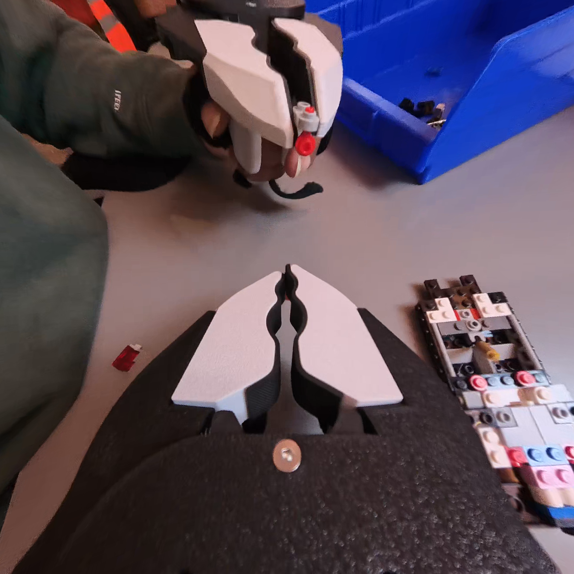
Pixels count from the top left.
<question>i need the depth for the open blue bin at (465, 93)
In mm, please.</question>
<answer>About 146 millimetres from the camera.</answer>
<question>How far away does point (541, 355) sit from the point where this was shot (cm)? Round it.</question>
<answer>I'd estimate 15 centimetres.</answer>
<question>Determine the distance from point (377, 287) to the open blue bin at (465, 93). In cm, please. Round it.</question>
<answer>It's about 13 centimetres.</answer>
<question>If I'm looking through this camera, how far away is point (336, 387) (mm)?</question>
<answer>Roughly 67 millimetres from the viewpoint.</answer>
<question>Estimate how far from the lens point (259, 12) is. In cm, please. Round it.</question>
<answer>Roughly 13 centimetres.</answer>
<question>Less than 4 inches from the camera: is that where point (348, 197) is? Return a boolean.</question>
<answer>false</answer>
